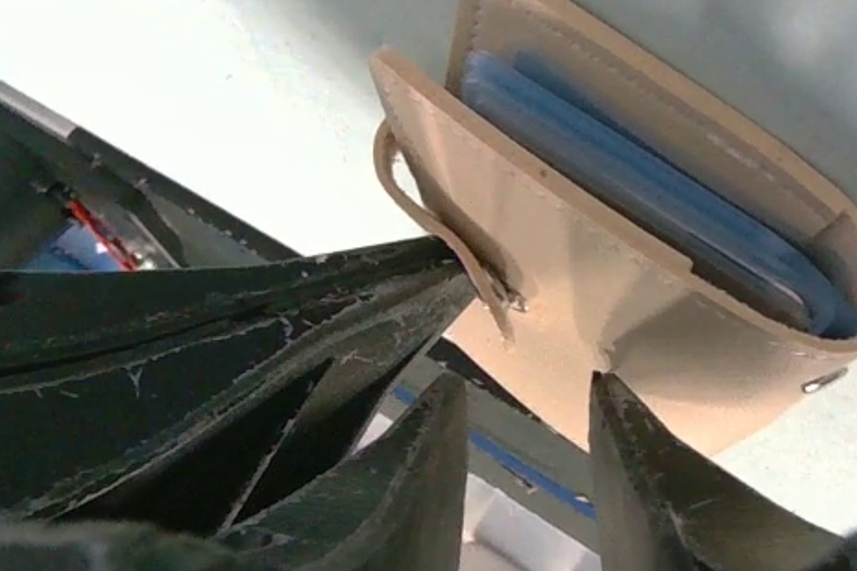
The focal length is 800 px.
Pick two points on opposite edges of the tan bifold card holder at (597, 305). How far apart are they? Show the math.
Physical size ≈ 7.7 cm
Opposite edges: (385, 49), (801, 396)
Size in pixels = √((801 - 385)² + (396 - 49)²) = 542 px
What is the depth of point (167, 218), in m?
0.341
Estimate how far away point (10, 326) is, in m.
0.105
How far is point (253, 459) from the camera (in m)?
0.132
